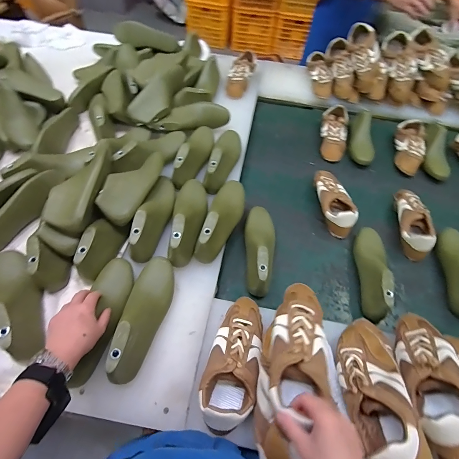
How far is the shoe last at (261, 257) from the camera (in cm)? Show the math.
Edge pixels: (258, 206), (258, 298)
Real span across the line of sight ≈ 22.5 cm
Span in the image = 298 - 206 = 92 px
Focal length ≈ 280 px
Distance from the camera = focal length · real span / span in the image = 280 · 22.5 / 92 = 68.5 cm
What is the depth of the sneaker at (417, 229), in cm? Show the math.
Edge pixels: (405, 189), (419, 261)
Real span across the line of sight ≈ 20.2 cm
Span in the image = √((419 - 405)² + (261 - 189)²) = 73 px
Distance from the camera = focal length · real span / span in the image = 280 · 20.2 / 73 = 77.5 cm
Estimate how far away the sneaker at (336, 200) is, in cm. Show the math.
Edge pixels: (320, 170), (343, 238)
Real span across the line of sight ≈ 20.8 cm
Span in the image = √((343 - 320)² + (238 - 170)²) = 72 px
Distance from the camera = focal length · real span / span in the image = 280 · 20.8 / 72 = 80.9 cm
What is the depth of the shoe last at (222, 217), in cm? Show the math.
Edge pixels: (238, 181), (202, 263)
Real span across the line of sight ≈ 21.7 cm
Span in the image = √((238 - 202)² + (263 - 181)²) = 90 px
Distance from the camera = focal length · real span / span in the image = 280 · 21.7 / 90 = 67.5 cm
